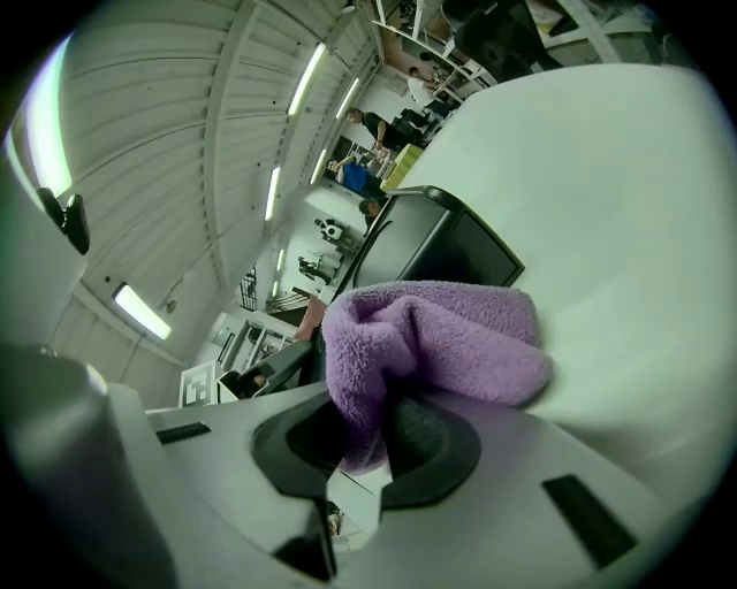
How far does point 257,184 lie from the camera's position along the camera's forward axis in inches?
116.43

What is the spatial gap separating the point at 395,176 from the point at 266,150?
2.935 meters

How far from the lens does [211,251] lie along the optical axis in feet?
8.274

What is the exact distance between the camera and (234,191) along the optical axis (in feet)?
7.750

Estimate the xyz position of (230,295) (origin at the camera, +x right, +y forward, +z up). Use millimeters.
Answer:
(-3355, 3517, -40)

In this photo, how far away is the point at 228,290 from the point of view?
11.523 ft

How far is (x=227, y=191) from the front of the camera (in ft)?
7.155

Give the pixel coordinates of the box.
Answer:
[427, 246]

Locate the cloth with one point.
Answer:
(439, 341)

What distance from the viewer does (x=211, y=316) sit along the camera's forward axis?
312.0 cm

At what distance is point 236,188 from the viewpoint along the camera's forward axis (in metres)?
2.370

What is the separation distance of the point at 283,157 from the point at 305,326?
3.796m

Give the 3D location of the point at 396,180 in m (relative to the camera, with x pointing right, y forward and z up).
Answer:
(0.263, 1.589, 1.163)

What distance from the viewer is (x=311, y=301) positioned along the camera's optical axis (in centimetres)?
224.9
